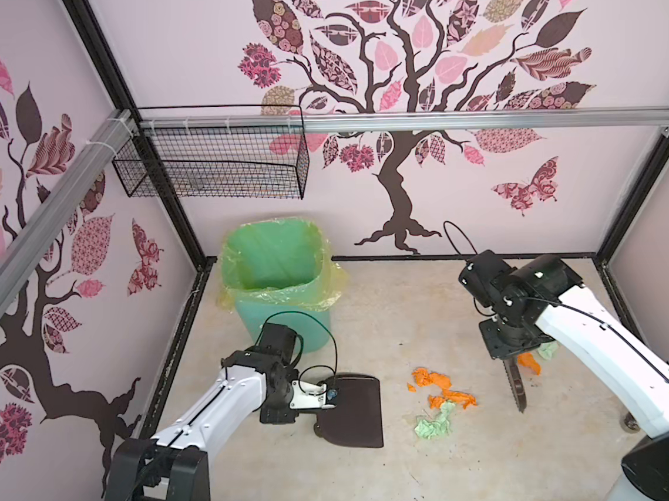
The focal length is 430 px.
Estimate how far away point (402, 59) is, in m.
0.860
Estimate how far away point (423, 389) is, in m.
0.972
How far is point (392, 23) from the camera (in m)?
0.809
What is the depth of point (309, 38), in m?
0.823
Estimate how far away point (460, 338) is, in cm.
106.6
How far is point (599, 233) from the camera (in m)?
1.230
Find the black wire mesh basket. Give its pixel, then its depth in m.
(180, 151), 0.952 m
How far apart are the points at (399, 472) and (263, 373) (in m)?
0.400
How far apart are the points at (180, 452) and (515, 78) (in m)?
0.914
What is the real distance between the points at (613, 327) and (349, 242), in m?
0.867
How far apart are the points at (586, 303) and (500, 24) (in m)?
0.606
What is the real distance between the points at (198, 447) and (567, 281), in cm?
46.7
